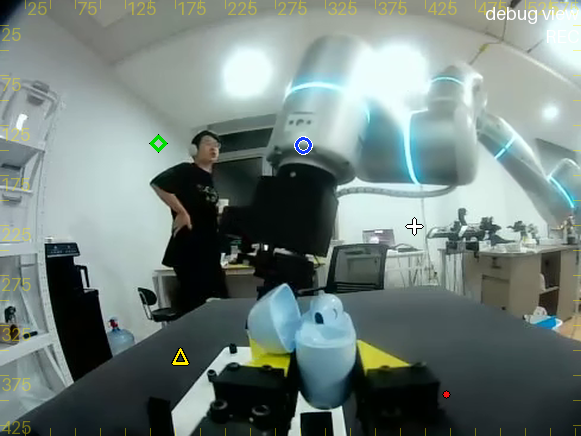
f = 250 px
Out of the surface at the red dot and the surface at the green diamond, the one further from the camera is the surface at the green diamond.
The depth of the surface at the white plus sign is 105 inches.
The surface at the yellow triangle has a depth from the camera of 12 inches.
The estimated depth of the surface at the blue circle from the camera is 9 inches.
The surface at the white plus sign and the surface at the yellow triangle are 113 inches apart.
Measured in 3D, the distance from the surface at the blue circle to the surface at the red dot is 10 inches.
